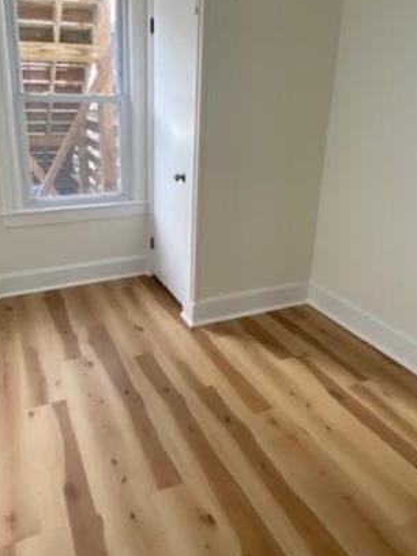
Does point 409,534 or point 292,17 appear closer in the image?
point 409,534

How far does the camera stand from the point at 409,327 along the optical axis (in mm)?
2461

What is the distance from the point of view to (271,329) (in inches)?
109

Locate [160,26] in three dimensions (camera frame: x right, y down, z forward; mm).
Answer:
(-304, -1572, 2502)

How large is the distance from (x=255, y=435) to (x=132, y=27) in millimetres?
2496

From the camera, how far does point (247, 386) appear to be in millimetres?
2261

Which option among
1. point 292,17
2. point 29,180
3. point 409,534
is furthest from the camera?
point 29,180

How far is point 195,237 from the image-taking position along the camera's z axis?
251 cm

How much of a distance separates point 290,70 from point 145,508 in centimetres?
224

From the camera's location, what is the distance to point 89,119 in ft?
9.28

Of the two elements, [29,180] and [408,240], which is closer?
[408,240]

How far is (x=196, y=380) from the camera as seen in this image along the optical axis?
227 centimetres

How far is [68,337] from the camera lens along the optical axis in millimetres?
2538

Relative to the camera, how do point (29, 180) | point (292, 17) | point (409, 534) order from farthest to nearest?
1. point (29, 180)
2. point (292, 17)
3. point (409, 534)

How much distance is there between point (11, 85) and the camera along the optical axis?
2.47 m

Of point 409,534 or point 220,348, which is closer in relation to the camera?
point 409,534

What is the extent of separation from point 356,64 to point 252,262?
1.29 metres

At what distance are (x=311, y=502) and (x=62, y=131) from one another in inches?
97.9

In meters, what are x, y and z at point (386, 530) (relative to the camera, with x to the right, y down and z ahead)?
(0.57, 0.82, 1.64)

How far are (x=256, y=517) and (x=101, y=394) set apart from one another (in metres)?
0.88

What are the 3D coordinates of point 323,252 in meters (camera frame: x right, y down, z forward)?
(0.73, -0.19, 2.92)

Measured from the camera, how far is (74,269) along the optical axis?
310cm

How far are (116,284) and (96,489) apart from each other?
1.72m
